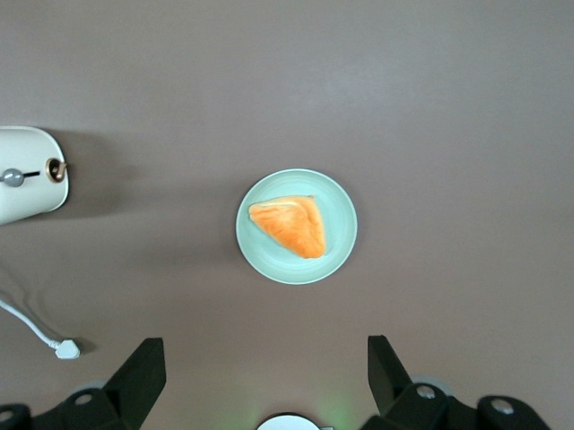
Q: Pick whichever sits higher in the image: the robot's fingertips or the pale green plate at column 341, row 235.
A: The pale green plate at column 341, row 235
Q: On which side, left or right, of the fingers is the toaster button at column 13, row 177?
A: Left
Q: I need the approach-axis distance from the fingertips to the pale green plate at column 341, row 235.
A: Around 43.3 cm
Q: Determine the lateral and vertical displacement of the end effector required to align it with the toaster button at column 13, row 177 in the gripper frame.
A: Left by 34.1 cm, up by 6.5 cm
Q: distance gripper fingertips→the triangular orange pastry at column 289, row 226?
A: Around 39.5 cm
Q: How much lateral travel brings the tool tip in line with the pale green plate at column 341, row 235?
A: Right by 9.3 cm
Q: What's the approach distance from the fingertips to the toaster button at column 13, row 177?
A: Around 28.3 cm
